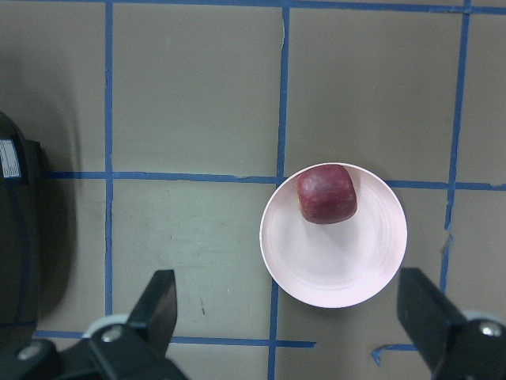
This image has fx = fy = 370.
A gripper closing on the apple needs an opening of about 0.07 m.
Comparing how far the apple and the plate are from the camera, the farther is the plate.
